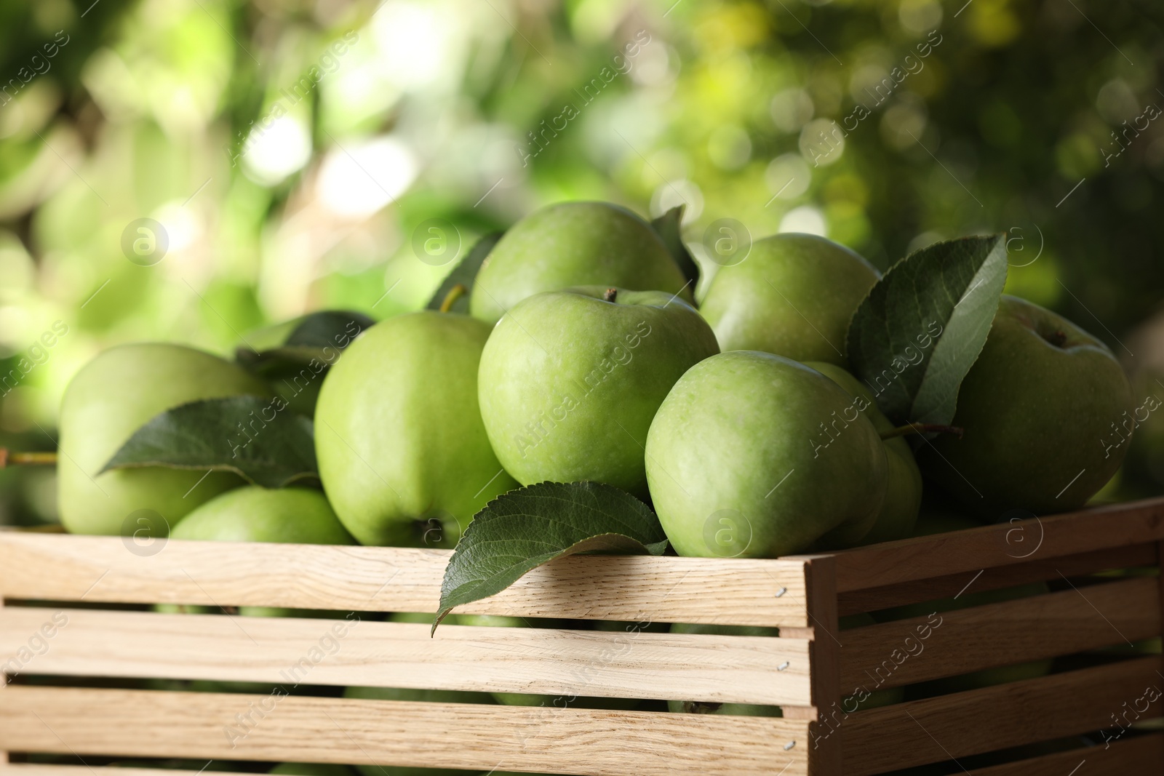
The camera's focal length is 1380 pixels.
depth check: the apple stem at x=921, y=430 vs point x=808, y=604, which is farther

the apple stem at x=921, y=430

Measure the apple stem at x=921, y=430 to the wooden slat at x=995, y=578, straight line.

5.3 cm

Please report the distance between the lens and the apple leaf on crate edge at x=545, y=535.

40.3 cm

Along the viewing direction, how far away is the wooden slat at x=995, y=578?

43.2 cm

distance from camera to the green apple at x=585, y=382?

42.8 cm

